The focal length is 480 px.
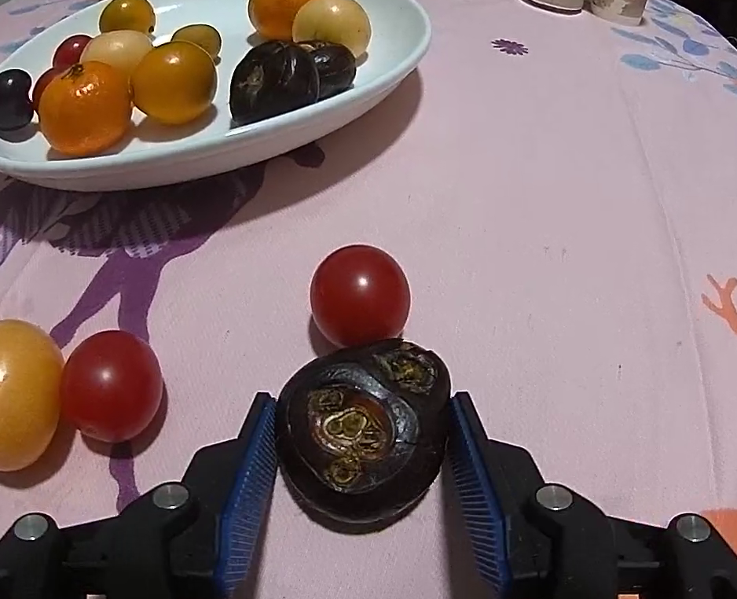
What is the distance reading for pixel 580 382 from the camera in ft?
0.452

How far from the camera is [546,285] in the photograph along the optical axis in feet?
0.530

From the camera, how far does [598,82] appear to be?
267 millimetres

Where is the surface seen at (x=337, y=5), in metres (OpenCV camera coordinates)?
(-0.016, -0.150, 0.215)

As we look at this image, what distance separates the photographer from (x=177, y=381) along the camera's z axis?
136 mm

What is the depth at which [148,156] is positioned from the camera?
140 millimetres

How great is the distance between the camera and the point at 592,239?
17.6cm

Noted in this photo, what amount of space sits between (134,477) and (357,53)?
0.711 ft

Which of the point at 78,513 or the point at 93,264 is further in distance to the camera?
the point at 93,264

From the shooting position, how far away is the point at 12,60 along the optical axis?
0.213 meters

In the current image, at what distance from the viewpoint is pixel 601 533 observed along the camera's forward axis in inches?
2.57

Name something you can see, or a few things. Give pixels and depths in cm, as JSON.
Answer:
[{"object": "dark wrinkled fruit", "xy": [364, 444], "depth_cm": 10.5}]

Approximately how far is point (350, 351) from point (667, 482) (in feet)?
0.333

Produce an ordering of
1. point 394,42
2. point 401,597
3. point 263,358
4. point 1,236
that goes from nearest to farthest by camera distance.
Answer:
point 401,597 → point 263,358 → point 1,236 → point 394,42

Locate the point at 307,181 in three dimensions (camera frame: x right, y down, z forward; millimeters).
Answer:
(-25, -47, 190)

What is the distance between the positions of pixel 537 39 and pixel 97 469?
0.365 meters

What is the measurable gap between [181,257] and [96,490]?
0.087 metres

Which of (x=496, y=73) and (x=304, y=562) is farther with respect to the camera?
(x=496, y=73)
